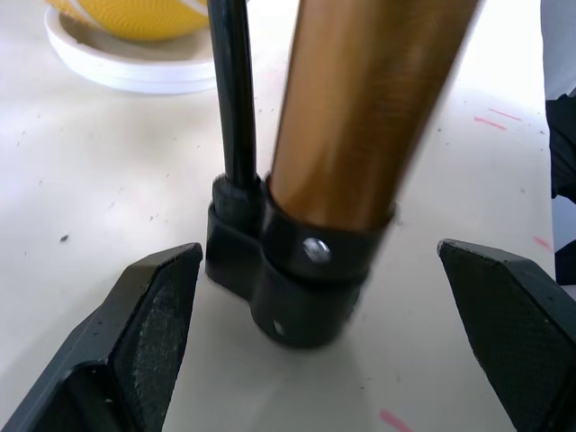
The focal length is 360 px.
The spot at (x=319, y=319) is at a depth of 85 millimetres.
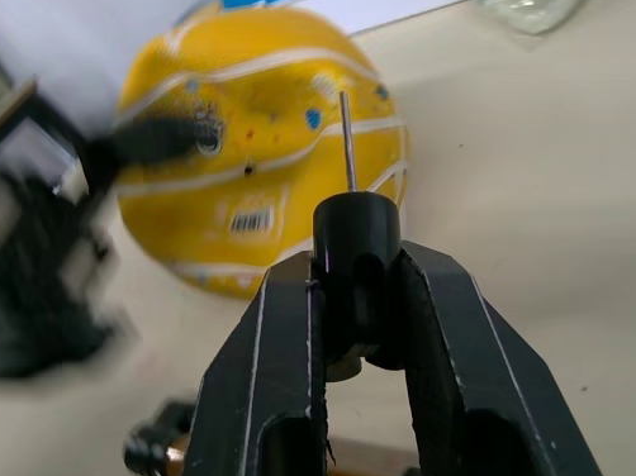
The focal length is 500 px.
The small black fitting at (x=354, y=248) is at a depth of 90 millimetres.
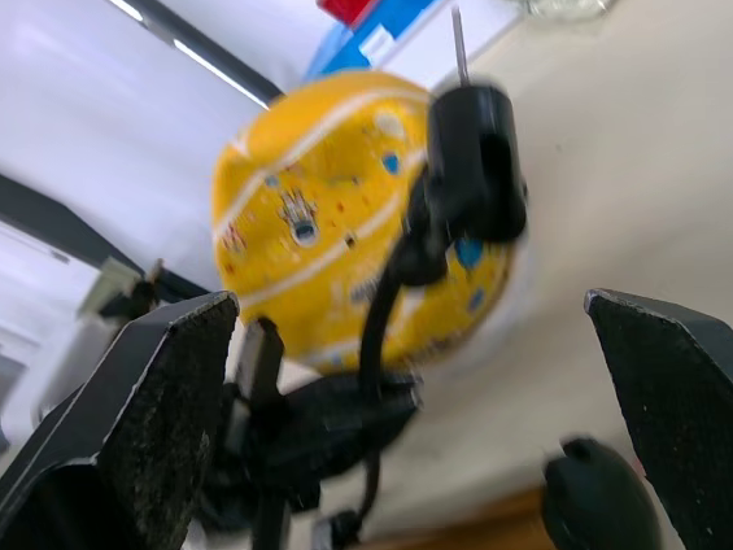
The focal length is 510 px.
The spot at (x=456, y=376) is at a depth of 291 millimetres.
